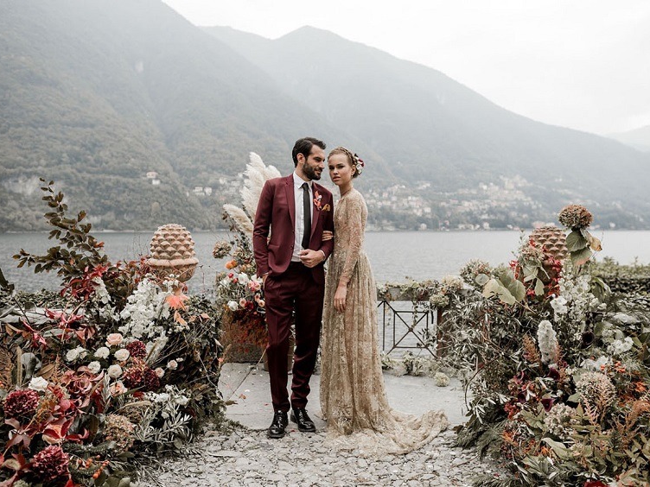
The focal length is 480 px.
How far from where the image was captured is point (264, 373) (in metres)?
5.12

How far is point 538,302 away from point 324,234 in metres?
1.54

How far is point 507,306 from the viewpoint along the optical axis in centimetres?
314

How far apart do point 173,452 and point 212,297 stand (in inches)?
83.5

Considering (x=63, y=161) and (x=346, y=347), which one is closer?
(x=346, y=347)

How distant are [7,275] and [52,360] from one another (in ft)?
82.4

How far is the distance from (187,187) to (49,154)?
53.4 feet

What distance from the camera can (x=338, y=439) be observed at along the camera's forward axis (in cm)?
343

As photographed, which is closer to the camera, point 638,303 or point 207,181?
point 638,303

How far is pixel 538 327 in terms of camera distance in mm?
3013

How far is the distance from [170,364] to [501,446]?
2.12 meters

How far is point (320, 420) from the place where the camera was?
3.86 metres

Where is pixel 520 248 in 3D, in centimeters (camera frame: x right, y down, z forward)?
(133, 3, 327)

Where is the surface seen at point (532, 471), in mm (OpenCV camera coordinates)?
(1005, 1102, 2331)

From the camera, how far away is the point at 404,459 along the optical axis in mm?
3188

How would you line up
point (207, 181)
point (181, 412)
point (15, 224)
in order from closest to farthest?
point (181, 412) → point (15, 224) → point (207, 181)

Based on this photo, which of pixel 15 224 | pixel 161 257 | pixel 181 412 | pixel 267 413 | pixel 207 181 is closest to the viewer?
pixel 181 412

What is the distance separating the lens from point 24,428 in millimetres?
2109

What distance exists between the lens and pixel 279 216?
11.7 feet

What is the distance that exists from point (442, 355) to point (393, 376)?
65cm

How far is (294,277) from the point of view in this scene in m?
3.56

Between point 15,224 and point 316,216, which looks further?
point 15,224

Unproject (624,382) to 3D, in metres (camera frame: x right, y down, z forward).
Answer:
(1.67, 0.78, 2.70)
